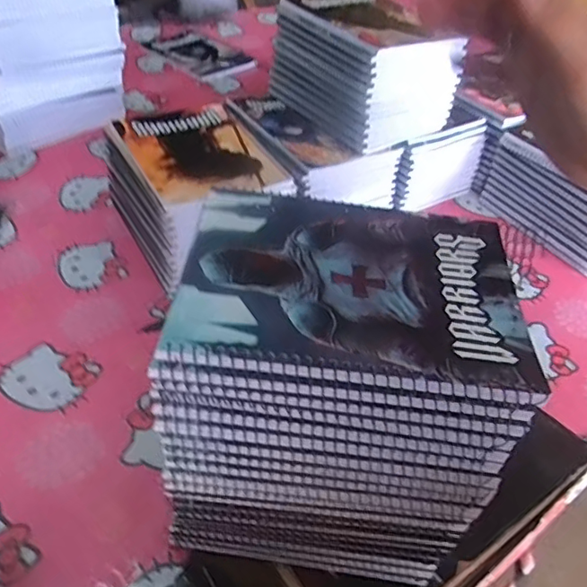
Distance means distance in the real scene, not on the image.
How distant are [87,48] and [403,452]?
0.782m

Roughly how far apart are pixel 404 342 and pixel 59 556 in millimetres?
320

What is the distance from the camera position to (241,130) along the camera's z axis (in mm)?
694

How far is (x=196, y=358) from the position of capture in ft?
0.912

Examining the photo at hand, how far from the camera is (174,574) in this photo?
0.418 meters

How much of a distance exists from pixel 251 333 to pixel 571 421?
1.376 feet

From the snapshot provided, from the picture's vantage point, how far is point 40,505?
1.473 ft

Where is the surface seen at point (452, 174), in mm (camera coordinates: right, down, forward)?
(232, -174, 815)

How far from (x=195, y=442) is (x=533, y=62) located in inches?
11.32

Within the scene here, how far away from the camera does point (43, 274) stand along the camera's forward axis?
647 millimetres

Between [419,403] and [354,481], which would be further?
[354,481]

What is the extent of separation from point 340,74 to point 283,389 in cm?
50.1

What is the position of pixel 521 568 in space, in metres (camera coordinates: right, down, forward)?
(0.221, 0.267, 0.541)

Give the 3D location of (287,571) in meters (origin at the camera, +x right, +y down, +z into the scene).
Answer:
(-0.004, 0.213, 0.428)

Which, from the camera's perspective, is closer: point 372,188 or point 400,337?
point 400,337

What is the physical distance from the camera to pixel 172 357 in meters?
0.279

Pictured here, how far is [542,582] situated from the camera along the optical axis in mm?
1369

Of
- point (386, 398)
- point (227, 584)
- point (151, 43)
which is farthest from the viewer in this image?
point (151, 43)

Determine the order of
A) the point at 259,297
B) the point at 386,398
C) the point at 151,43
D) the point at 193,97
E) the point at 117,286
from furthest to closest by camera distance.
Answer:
the point at 151,43
the point at 193,97
the point at 117,286
the point at 259,297
the point at 386,398

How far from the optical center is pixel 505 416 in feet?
0.927

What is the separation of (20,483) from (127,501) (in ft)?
0.300

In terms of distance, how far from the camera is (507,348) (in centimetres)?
30.1
